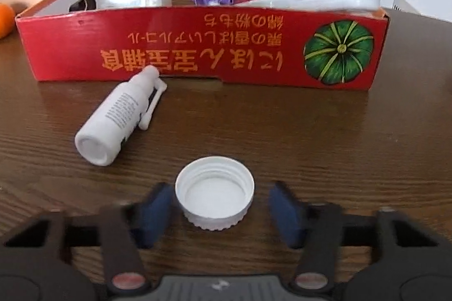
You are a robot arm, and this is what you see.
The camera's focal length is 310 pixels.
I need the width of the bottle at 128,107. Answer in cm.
2.8 centimetres

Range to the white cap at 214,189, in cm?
15.9 centimetres

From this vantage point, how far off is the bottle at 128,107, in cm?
19.9 centimetres

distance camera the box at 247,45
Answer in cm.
23.5 centimetres

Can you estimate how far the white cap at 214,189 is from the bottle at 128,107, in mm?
83 millimetres

